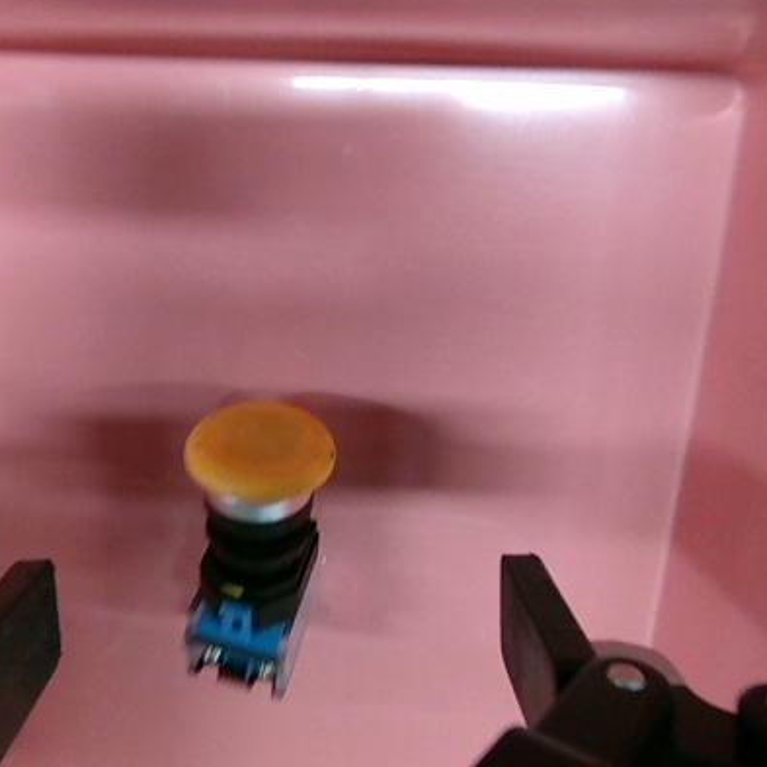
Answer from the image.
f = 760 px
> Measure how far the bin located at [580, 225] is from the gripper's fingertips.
approximately 12.5 cm
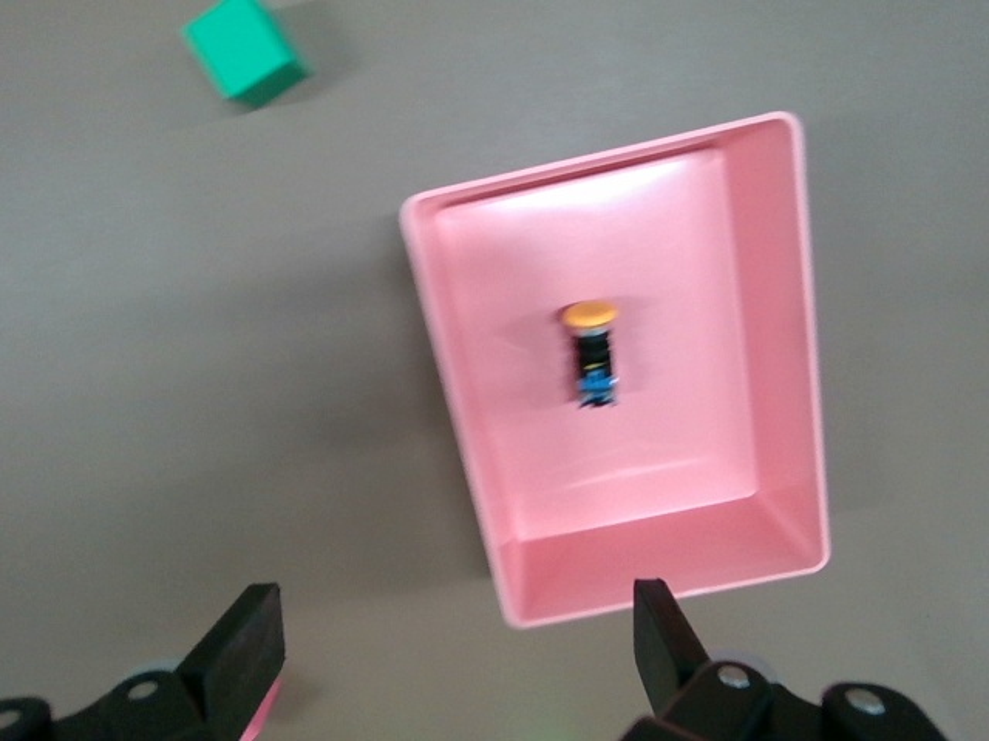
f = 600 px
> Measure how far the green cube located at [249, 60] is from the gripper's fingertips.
approximately 37.1 cm
